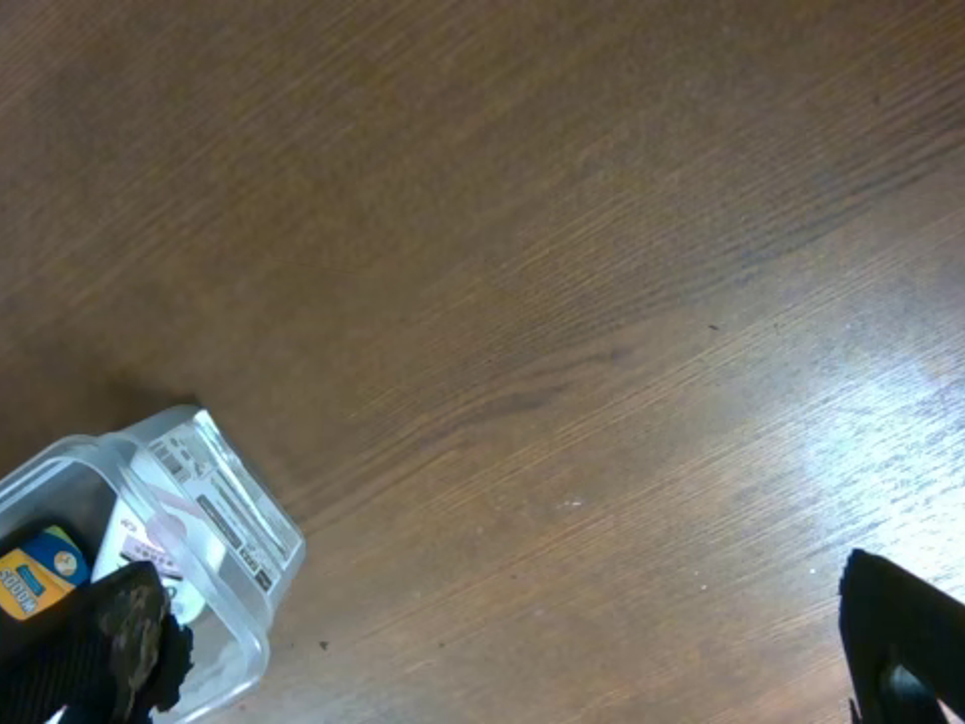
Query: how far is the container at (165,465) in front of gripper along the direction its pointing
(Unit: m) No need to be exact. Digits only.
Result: 0.18
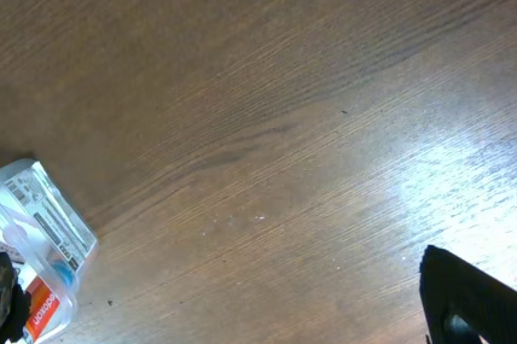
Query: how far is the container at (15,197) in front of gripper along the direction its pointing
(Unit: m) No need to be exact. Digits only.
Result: 0.18
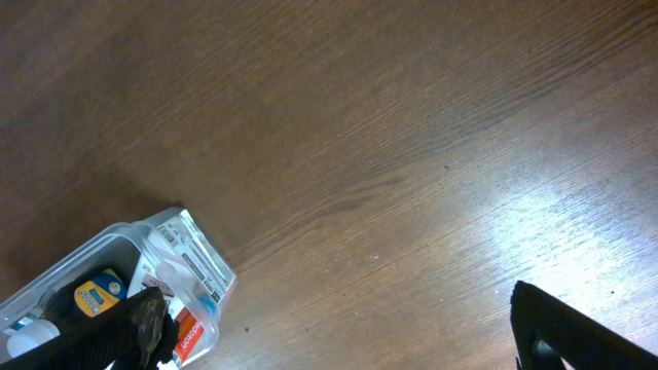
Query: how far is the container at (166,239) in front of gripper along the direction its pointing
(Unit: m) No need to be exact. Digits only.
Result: 0.18
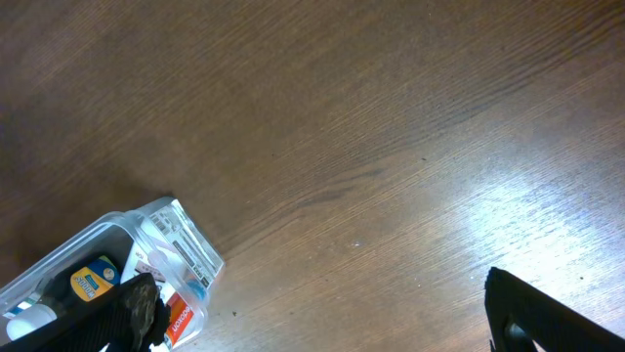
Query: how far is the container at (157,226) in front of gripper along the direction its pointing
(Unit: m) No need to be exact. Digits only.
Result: 0.18
